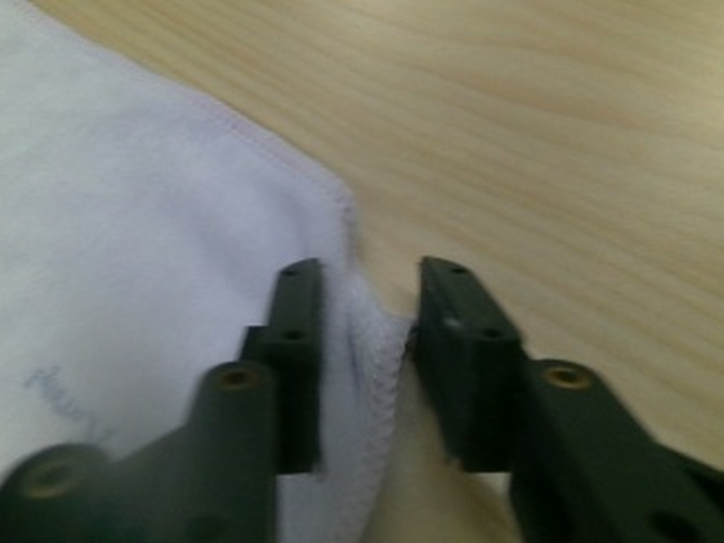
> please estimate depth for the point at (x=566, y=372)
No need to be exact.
7 cm
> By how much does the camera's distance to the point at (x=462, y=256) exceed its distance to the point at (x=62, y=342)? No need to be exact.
3 cm
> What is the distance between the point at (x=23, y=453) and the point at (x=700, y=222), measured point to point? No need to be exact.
16 cm
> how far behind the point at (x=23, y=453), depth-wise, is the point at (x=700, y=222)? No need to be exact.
4 cm
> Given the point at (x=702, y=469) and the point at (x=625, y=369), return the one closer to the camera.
the point at (x=702, y=469)
